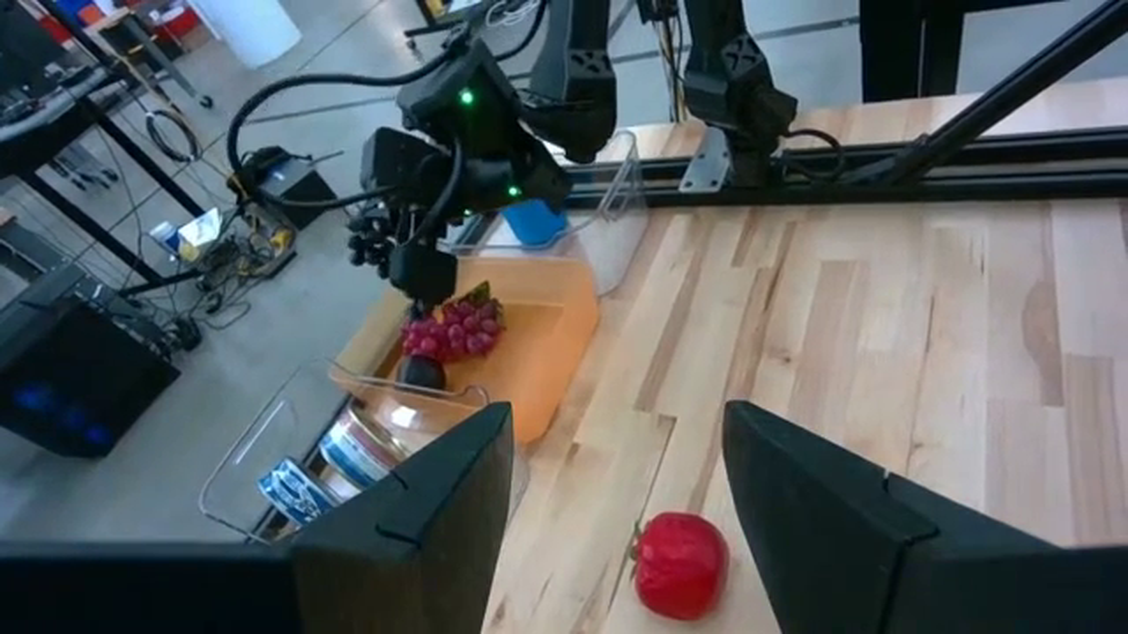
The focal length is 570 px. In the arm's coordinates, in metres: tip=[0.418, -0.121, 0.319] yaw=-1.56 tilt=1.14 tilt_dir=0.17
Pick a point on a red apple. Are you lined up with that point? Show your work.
Red apple: pixel (681, 564)
Where the gripper would land if lowered vertically: below the image
Gap right in the image ≈ -0.035 m
Gap up in the image ≈ 0.078 m
Image right, in the arm's axes = (cos(yaw), sin(yaw)) = (cos(-1.56), sin(-1.56)) = (0.011, -1.000)
Image up, in the arm's axes = (-sin(yaw), cos(yaw)) = (1.000, 0.011)
Move = gap right × image right + gap up × image up = -0.035 × (0.011, -1.000) + 0.078 × (1.000, 0.011) = (0.078, 0.036) m
Target = tip + move = (0.418, -0.121) + (0.078, 0.036) = (0.496, -0.085) m
Distance to move = √(0.078² + 0.036²) = 0.086 m
Lined up (within 0.02 m)? 0.086 ≥ 0.02, so no
